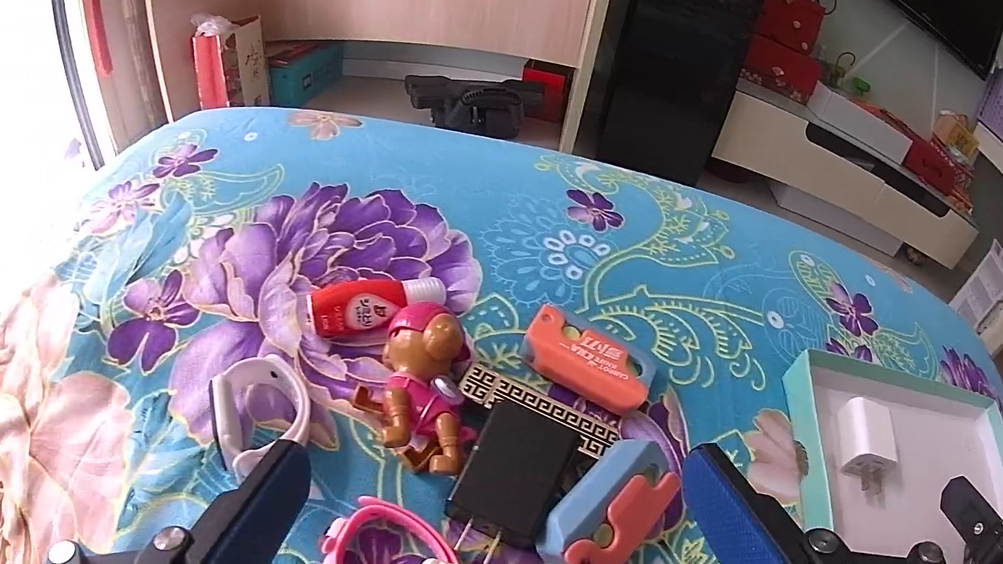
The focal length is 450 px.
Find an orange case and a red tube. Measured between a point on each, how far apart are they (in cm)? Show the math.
Orange case: pixel (587, 361), depth ~ 21.8 cm
Red tube: pixel (361, 306), depth ~ 22.6 cm
Difference in the image plane ~ 11.8 cm
Depth difference = 22.6 - 21.8 = 0.8 cm
Distance = sqrt(difference in the image plane**2 + depth difference**2) = sqrt(11.8**2 + 0.8**2) = 11.8 cm
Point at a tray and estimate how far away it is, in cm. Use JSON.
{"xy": [802, 426], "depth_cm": 20.8}
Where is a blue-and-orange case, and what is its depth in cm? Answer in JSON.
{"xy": [605, 517], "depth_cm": 16.2}
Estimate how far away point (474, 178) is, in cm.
33.5
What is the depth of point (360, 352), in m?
0.229
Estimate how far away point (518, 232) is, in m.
0.298
